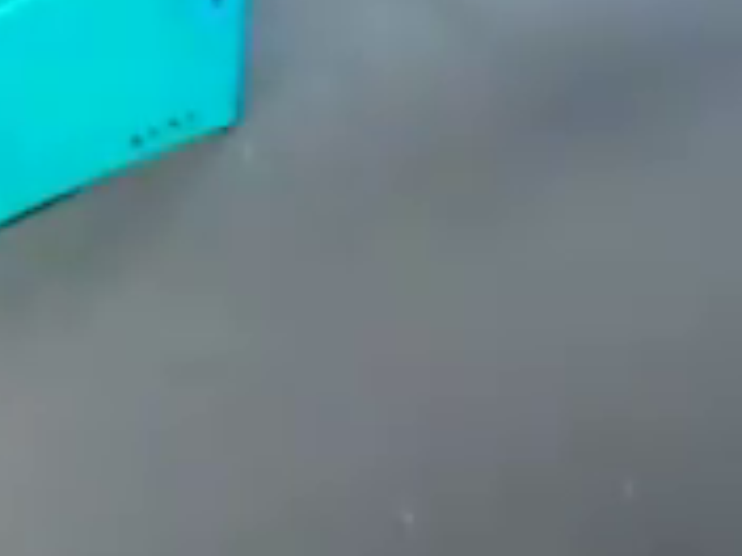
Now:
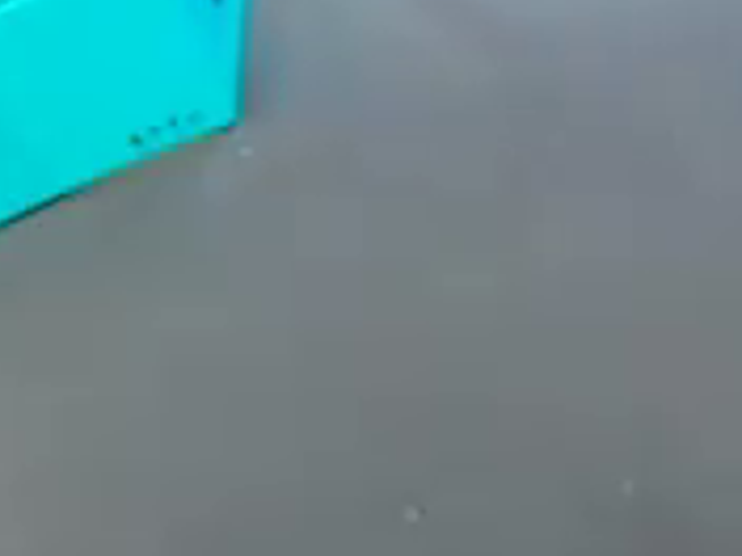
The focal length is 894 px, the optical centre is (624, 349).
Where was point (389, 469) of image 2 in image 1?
[390, 471]
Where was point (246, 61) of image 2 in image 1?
[247, 62]
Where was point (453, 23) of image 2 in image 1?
[453, 25]
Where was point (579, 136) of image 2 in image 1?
[579, 139]
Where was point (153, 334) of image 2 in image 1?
[154, 336]
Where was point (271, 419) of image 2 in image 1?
[272, 420]
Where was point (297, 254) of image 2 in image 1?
[298, 256]
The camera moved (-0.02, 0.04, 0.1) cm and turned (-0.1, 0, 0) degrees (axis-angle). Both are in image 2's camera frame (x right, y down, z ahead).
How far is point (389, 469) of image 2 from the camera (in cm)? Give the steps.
In image 1: (390, 471)
Lens distortion: too large to triangulate
Estimated depth ≈ 34.8 cm
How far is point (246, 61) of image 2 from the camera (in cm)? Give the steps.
In image 1: (247, 62)
Lens distortion: too large to triangulate
Estimated depth ≈ 54.3 cm
